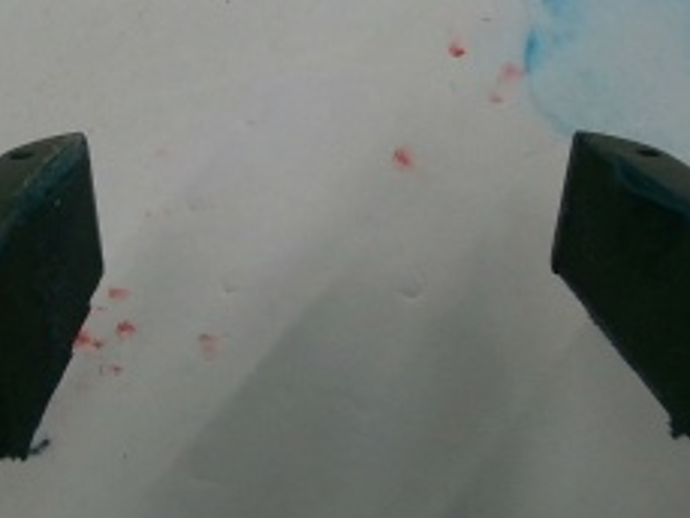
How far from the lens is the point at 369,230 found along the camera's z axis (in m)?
0.13

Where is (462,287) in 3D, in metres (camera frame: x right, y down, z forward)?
(0.022, 0.005, 0.126)

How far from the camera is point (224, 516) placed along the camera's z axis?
0.12m

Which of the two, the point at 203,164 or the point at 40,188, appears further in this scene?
the point at 203,164

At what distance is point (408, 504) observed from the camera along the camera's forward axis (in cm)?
11.3

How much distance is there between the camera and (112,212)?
14.4 cm

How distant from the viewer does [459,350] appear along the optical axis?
121 mm

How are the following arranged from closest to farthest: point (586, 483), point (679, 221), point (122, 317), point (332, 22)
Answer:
point (679, 221)
point (586, 483)
point (122, 317)
point (332, 22)

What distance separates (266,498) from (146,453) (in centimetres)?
2.5

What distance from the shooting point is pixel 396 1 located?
6.05 inches

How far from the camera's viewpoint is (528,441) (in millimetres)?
114

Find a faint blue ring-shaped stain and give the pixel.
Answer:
[649,49]

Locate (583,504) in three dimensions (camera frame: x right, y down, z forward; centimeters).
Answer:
(3.7, 3.9, 10.9)

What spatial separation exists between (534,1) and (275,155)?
68 millimetres

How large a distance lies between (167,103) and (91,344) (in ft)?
0.20

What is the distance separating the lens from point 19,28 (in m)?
0.17

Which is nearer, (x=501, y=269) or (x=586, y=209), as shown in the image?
(x=586, y=209)

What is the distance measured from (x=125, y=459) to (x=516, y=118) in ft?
0.34
